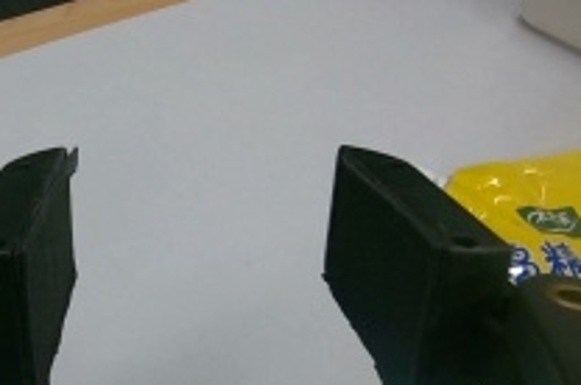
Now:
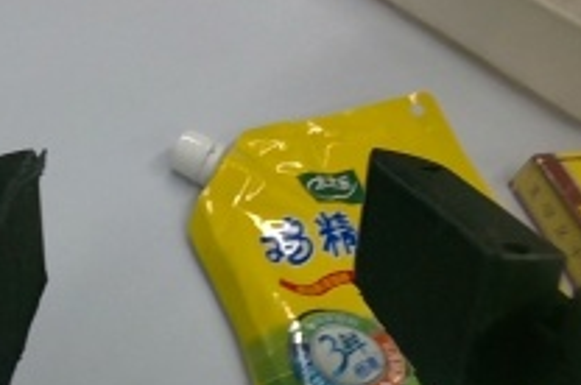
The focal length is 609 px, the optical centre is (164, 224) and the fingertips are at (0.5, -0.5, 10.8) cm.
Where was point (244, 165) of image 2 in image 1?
[464, 197]
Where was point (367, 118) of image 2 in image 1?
out of view
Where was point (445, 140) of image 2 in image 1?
out of view
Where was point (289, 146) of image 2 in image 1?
[504, 183]
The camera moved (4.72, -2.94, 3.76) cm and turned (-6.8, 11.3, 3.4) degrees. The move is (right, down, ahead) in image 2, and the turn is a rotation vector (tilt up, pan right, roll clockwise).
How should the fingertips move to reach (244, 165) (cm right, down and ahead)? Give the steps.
Match in image 1: (464, 197)
Lens distortion: small
With the camera's turn undone = (464, 197) rotated by (6.8, -11.3, -3.4) degrees = (325, 115)
Shift in x = 325 - 244 = 81 px
Pixels from centre = 325 - 164 = 161 px
Depth = (focal length * move right - pixels from centre * move ahead) / shift = (609 * 4.72 - 161 * 3.76) / 81 = (2874.48 - 605.36) / 81 = 2269.12 / 81 = 28.0 cm
Right of the camera = (x - centre x) * depth / focal length = (244 - 164) * 28.0 / 609 = 3.7 cm
Down from the camera = (y - centre y) * depth / focal length = (165 - 224) * 28.0 / 609 = -2.7 cm
Offset = (right, down, depth) - fingertips = (3.7, -2.7, 28.0) - (0.5, -0.5, 10.8) = (3.2, -2.2, 17.2) cm
Between the fingers? no
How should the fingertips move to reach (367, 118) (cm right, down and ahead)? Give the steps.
Match in image 1: out of view, so can't triangulate
Estimated depth ~ 30.3 cm
Right of the camera = (x - centre x) * depth / focal length = (367 - 164) * 30.3 / 609 = 10.1 cm
Down from the camera = (y - centre y) * depth / focal length = (118 - 224) * 30.3 / 609 = -5.3 cm
Offset = (right, down, depth) - fingertips = (10.1, -5.3, 30.3) - (0.5, -0.5, 10.8) = (9.6, -4.8, 19.5) cm
Between the fingers? no
